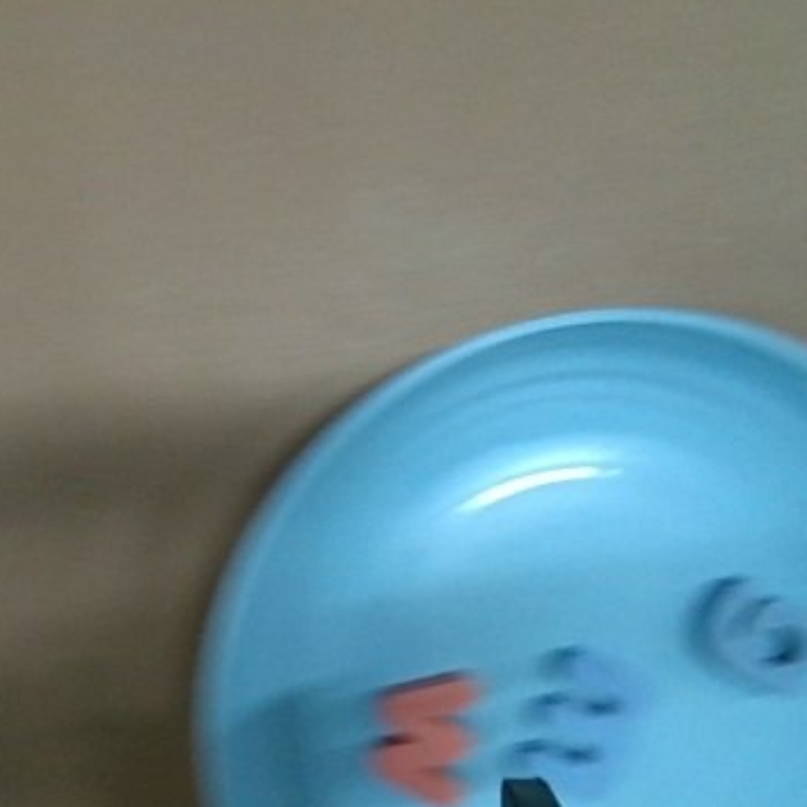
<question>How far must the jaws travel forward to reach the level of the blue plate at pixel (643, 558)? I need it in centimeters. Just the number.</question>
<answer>6.7</answer>
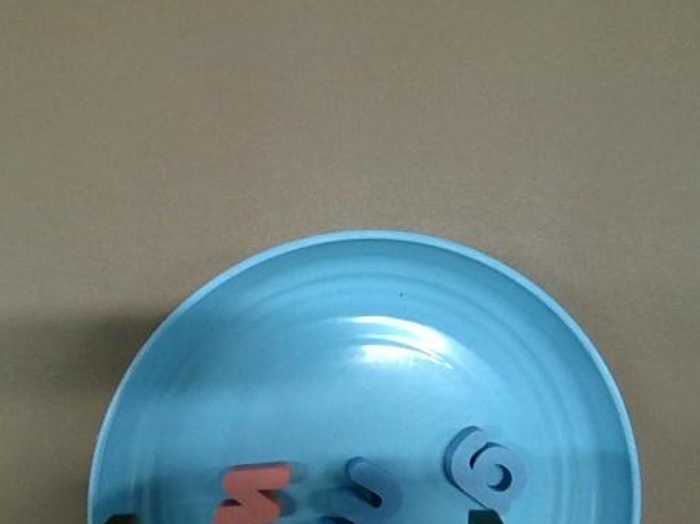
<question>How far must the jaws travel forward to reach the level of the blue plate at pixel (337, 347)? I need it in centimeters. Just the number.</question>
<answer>5.3</answer>
